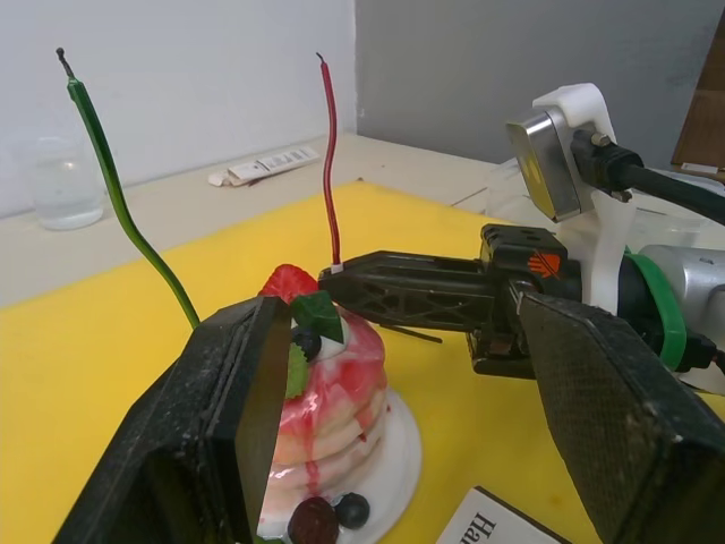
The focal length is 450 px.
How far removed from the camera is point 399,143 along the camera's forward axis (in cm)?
90.5

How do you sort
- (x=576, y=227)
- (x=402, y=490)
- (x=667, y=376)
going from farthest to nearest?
(x=402, y=490)
(x=576, y=227)
(x=667, y=376)

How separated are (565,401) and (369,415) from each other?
0.133 metres

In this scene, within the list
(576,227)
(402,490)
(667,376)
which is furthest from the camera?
(402,490)

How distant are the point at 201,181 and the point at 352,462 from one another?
55.9 cm

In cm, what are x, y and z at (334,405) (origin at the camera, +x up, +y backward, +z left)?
(-5.2, -18.1, 1.2)

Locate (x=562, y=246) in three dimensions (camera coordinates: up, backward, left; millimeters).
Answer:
(11, -167, -74)

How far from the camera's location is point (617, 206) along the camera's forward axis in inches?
5.78

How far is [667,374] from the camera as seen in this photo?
61mm

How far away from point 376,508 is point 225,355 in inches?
6.20

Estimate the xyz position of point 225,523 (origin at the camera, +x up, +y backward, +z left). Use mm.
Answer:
(-33, -60, 19)

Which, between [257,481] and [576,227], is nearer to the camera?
[257,481]

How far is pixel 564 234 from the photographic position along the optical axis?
171 mm

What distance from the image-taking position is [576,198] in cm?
14.9

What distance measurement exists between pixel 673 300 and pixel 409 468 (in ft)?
0.438

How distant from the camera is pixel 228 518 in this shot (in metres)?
0.060

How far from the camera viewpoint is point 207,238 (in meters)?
0.465

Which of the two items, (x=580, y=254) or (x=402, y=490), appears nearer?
(x=580, y=254)

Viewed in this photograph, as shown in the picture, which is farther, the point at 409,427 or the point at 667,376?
the point at 409,427

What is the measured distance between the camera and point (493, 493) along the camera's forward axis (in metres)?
0.202

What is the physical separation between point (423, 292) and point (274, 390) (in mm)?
110

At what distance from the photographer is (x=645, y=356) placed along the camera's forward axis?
0.065 meters
